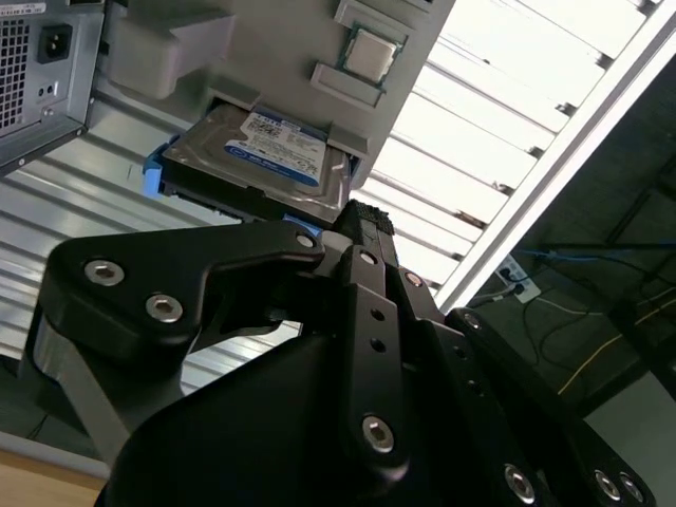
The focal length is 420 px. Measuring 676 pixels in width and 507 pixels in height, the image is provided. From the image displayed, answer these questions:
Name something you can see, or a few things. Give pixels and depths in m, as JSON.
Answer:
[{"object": "CPU chip", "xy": [372, 50], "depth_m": 0.303}, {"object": "disk", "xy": [264, 158], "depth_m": 0.251}]

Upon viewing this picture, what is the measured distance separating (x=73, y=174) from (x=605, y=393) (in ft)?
6.392

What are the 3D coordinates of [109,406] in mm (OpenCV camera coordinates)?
(-35, 24, 64)

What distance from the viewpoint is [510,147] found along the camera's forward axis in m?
0.357

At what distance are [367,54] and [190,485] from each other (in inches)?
12.23

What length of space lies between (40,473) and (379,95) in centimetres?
203.2

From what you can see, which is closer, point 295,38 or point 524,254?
point 295,38

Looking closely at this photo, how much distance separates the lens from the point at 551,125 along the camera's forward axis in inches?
13.58

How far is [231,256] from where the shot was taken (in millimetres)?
94

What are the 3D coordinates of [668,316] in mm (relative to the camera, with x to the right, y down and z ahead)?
(1146, 224, 1429)

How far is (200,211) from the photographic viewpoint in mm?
402

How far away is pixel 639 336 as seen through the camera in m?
1.299

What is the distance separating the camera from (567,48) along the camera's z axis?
315mm

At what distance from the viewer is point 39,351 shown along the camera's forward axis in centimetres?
7.6

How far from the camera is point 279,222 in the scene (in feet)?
0.378

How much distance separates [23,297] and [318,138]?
0.397 meters

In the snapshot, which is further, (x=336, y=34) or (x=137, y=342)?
(x=336, y=34)

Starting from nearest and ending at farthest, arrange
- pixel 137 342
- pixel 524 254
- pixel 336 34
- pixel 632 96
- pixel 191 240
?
pixel 137 342 → pixel 191 240 → pixel 336 34 → pixel 632 96 → pixel 524 254
